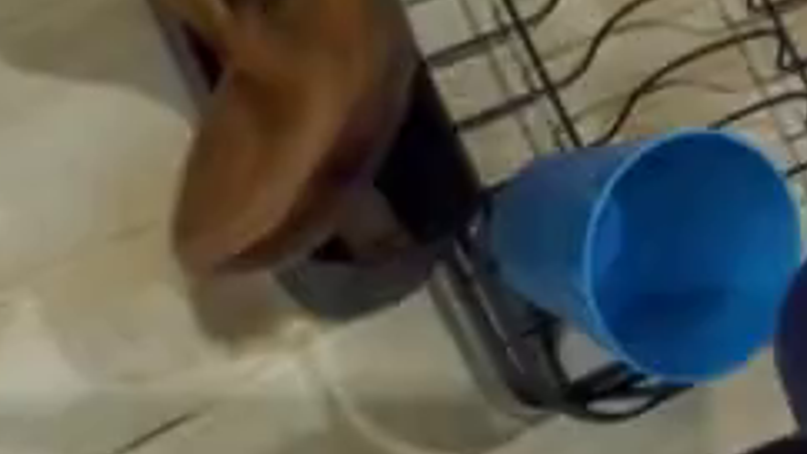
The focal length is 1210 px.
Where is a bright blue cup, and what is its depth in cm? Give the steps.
Location: (648, 225)
Edge pixels: (516, 288), (798, 237)
Size in pixels = √((798 - 516)² + (288 - 237)²) = 287 px
Actual size ≈ 9.3 cm
Distance from the camera = focal length × actual size / size in pixels = 1210 × 9.3 / 287 = 39.2 cm
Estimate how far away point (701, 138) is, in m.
0.362
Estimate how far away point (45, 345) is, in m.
0.408
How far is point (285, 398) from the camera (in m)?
0.430
